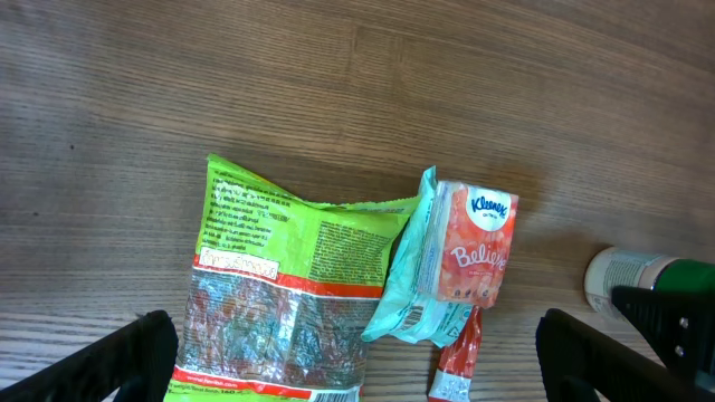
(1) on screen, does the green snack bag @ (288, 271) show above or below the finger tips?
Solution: above
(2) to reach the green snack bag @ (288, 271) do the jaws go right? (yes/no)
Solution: no
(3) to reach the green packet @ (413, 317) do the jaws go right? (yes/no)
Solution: yes
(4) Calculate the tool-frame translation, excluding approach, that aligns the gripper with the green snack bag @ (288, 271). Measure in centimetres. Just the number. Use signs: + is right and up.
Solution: (-4.4, -7.0)
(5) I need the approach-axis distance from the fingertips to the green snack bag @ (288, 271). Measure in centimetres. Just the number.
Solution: 11.7
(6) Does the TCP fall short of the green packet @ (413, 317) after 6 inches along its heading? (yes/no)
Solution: no
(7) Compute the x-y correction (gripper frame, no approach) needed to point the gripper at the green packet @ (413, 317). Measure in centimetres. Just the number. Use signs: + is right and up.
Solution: (3.8, -10.7)
